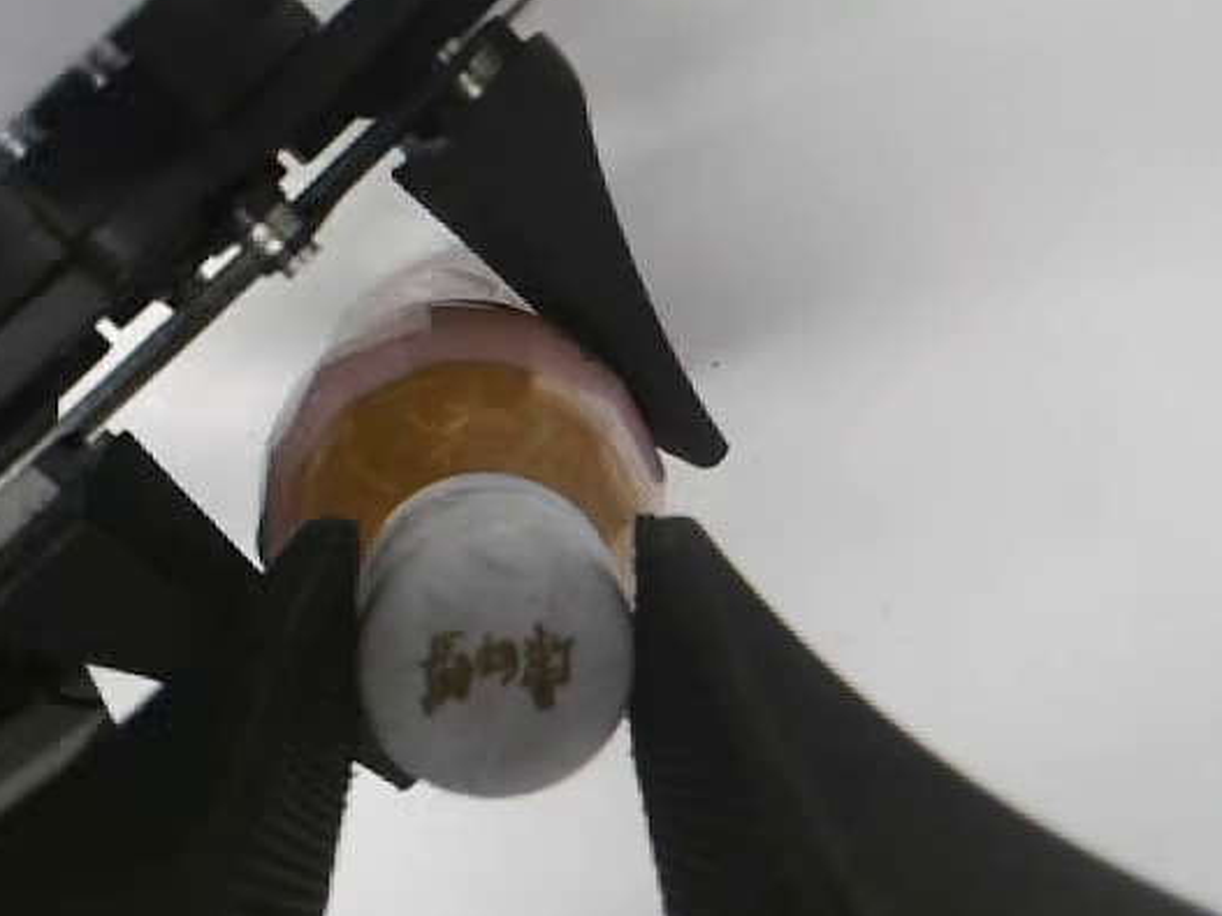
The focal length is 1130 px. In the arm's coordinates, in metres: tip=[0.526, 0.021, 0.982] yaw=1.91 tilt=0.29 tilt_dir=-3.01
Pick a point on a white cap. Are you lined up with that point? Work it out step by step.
White cap: pixel (495, 662)
Spot straight below the gripper: (500, 604)
Offset right in the image ≈ -0.001 m
Offset up in the image ≈ -0.003 m
Image right, in the arm's axes = (cos(yaw), sin(yaw)) = (cos(1.91), sin(1.91)) = (-0.333, 0.943)
Image up, in the arm's axes = (-sin(yaw), cos(yaw)) = (-0.943, -0.333)
Move = offset right · image right + offset up · image up = -0.001 · (-0.333, 0.943) + (-0.003) · (-0.943, -0.333) = (0.003, 0.000) m
Target = tip + move = (0.526, 0.021) + (0.003, 0.000) = (0.529, 0.021) m
Distance to move = √(0.003² + 0.000²) = 0.003 m
Lined up (within 0.02 m)? 0.003 < 0.02, so yes
